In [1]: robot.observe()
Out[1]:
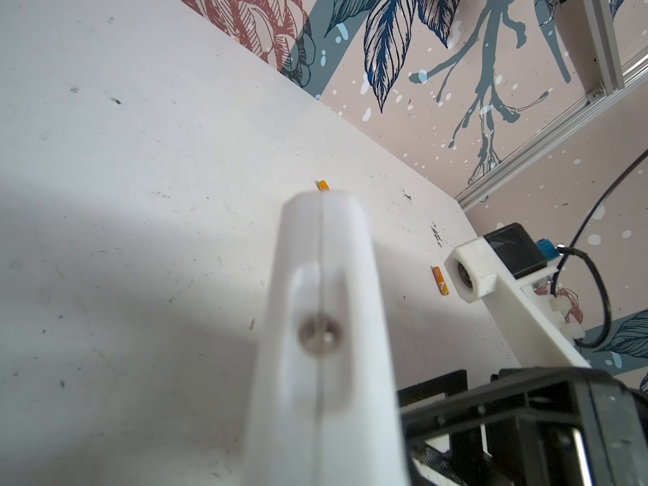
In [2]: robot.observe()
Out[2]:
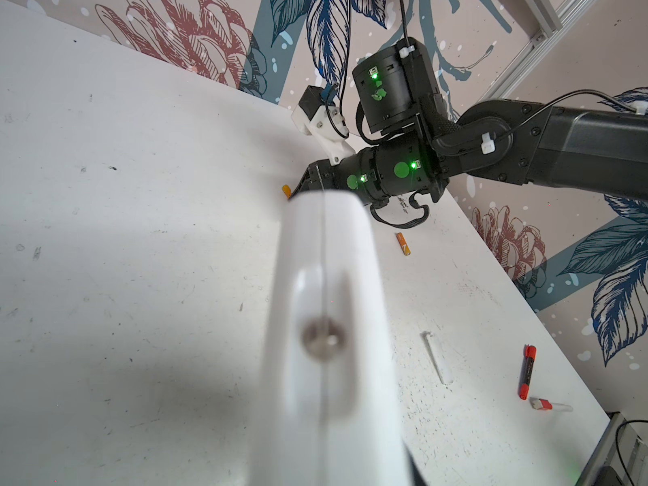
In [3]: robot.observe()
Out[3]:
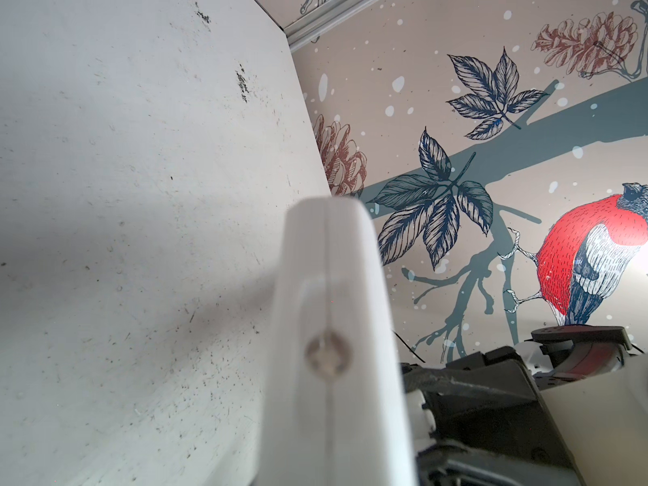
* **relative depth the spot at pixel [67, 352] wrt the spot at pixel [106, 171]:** -4.6 cm
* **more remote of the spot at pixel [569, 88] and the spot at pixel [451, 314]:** the spot at pixel [451, 314]
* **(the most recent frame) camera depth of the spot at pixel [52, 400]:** 16.9 cm
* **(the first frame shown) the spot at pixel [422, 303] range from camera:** 35.0 cm
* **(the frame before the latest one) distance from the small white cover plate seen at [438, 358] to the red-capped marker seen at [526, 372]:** 21.5 cm
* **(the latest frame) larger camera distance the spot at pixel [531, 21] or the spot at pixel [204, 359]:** the spot at pixel [531, 21]
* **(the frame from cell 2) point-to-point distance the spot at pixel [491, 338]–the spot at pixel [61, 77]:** 70.3 cm
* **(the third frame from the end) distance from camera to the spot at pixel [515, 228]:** 16.5 cm
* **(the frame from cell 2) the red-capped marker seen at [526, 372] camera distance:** 45.7 cm
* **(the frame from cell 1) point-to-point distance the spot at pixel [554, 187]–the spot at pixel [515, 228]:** 70.8 cm
